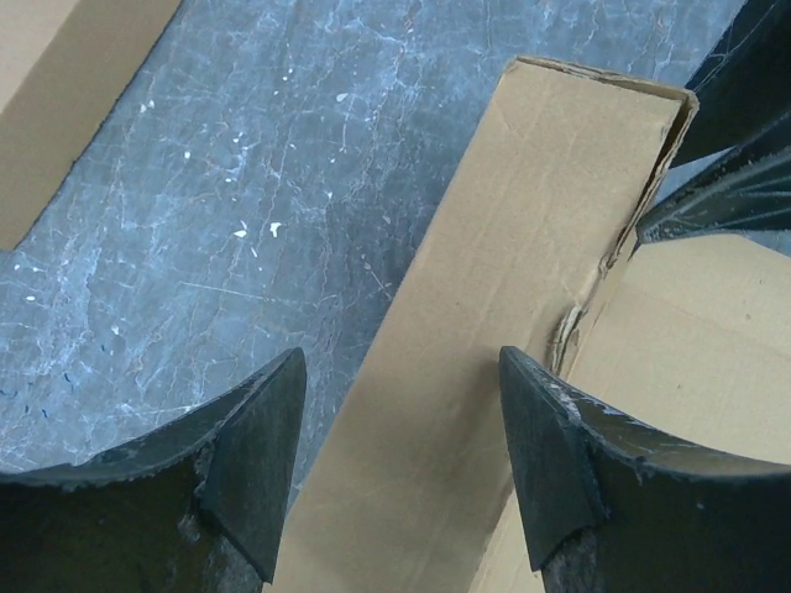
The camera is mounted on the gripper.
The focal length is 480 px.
If the neat carton seen at (72,54) were pushed to the box seen at (404,509), would it move closer to the viewer or farther from the viewer?
A: farther
B: closer
-> B
Direction check: does moving the box seen at (404,509) to the neat carton seen at (72,54) mean going left or right in the image?
A: right
B: left
-> B
Assuming the box seen at (404,509) stays put, should the neat carton seen at (72,54) be carried down or up in the picture to reach it?
A: down
B: up
-> A
